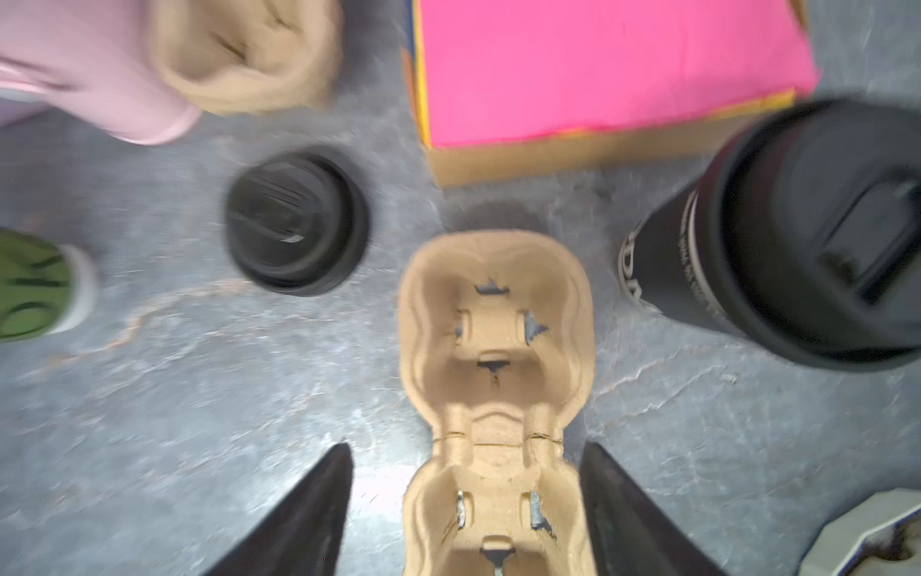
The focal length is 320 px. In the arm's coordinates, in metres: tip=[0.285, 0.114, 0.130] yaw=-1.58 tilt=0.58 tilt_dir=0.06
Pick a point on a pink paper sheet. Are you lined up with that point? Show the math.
Pink paper sheet: pixel (535, 68)
Where the gripper would land: (472, 395)
Error right in the image: about 0.035 m
Error up in the image: about 0.170 m
Image right, in the arm's axes = (cos(yaw), sin(yaw)) = (cos(-1.58), sin(-1.58)) = (-0.009, -1.000)
Image up, in the arm's axes = (-sin(yaw), cos(yaw)) = (1.000, -0.009)
Move = error right * image right + error up * image up = 0.035 * (-0.009, -1.000) + 0.170 * (1.000, -0.009) = (0.170, -0.037) m
Goal = tip + move = (0.285, 0.114) + (0.170, -0.037) = (0.455, 0.077) m
Distance to move = sqrt(0.170^2 + (-0.037)^2) = 0.174 m
Lined up (within 0.02 m)? 0.174 >= 0.02, so no
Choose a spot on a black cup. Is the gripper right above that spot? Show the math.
Black cup: pixel (778, 257)
Where the gripper would land: (472, 395)
Error right in the image: about 0.096 m
Error up in the image: about 0.058 m
Image right, in the arm's axes = (cos(yaw), sin(yaw)) = (cos(-1.58), sin(-1.58)) = (-0.009, -1.000)
Image up, in the arm's axes = (-sin(yaw), cos(yaw)) = (1.000, -0.009)
Move = error right * image right + error up * image up = 0.096 * (-0.009, -1.000) + 0.058 * (1.000, -0.009) = (0.057, -0.097) m
Goal = tip + move = (0.285, 0.114) + (0.057, -0.097) = (0.342, 0.017) m
Distance to move = sqrt(0.057^2 + (-0.097)^2) = 0.113 m
Lined up (within 0.02 m)? 0.113 >= 0.02, so no
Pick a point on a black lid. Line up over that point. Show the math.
Black lid: pixel (295, 217)
Where the gripper would land: (472, 395)
Error right in the image: about -0.109 m
Error up in the image: about 0.098 m
Image right, in the arm's axes = (cos(yaw), sin(yaw)) = (cos(-1.58), sin(-1.58)) = (-0.009, -1.000)
Image up, in the arm's axes = (-sin(yaw), cos(yaw)) = (1.000, -0.009)
Move = error right * image right + error up * image up = -0.109 * (-0.009, -1.000) + 0.098 * (1.000, -0.009) = (0.099, 0.108) m
Goal = tip + move = (0.285, 0.114) + (0.099, 0.108) = (0.384, 0.222) m
Distance to move = sqrt(0.099^2 + 0.108^2) = 0.147 m
Lined up before moving (within 0.02 m)? 0.147 >= 0.02, so no
